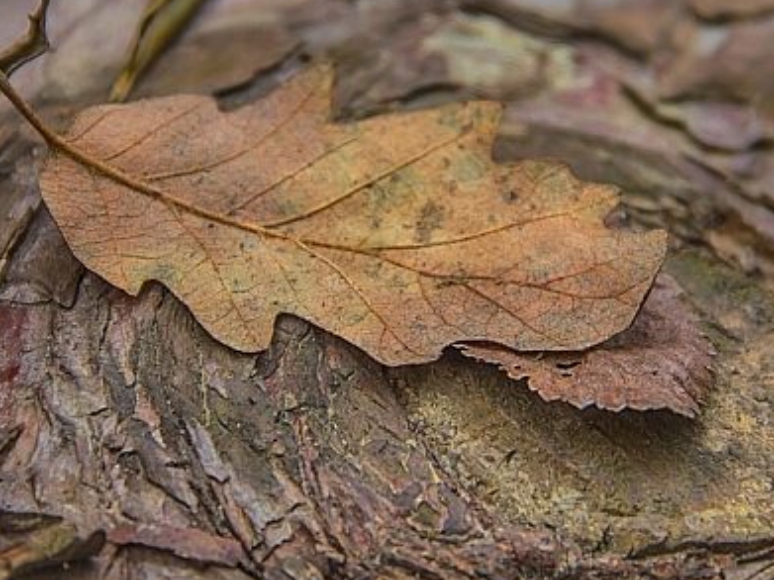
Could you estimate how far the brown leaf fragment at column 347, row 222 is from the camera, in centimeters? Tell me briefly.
The camera is 23.7 cm from the brown leaf fragment at column 347, row 222.
